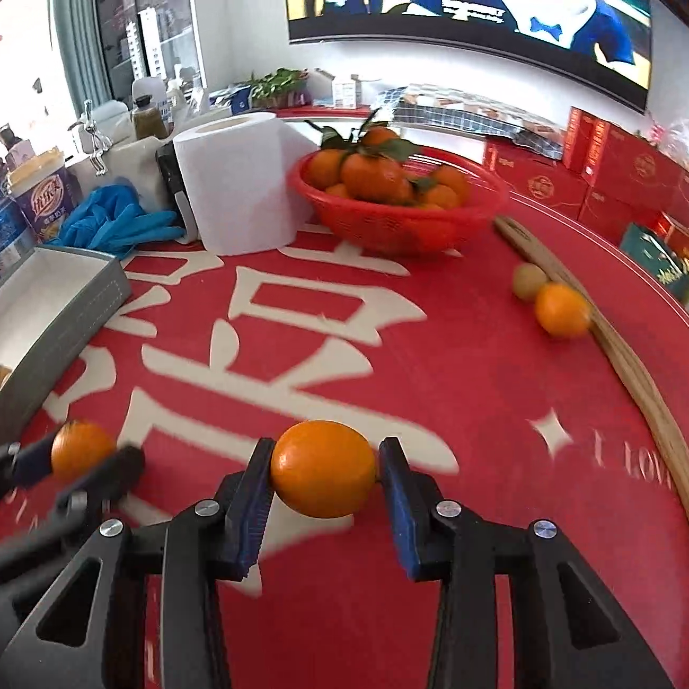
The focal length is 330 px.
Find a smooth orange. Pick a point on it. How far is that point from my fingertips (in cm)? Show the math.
Where the fingertips would meet: at (331, 452), depth ≈ 12.9 cm
Smooth orange: at (324, 462), depth ≈ 9.5 cm
Ahead = object depth - fingertip depth = 9.5 - 12.9 = -3.4 cm
Right of the fingertips ≈ -0.2 cm
Down from the fingertips ≈ -0.7 cm
Total distance = sqrt(ahead^2 + right^2 + down^2) = sqrt((-3.4)^2 + (-0.2)^2 + (-0.7)^2) = 3.5 cm
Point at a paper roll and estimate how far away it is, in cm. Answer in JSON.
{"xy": [235, 164], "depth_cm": 18.0}
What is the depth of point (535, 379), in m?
0.154
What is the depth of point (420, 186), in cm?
21.7
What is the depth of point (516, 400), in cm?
14.7
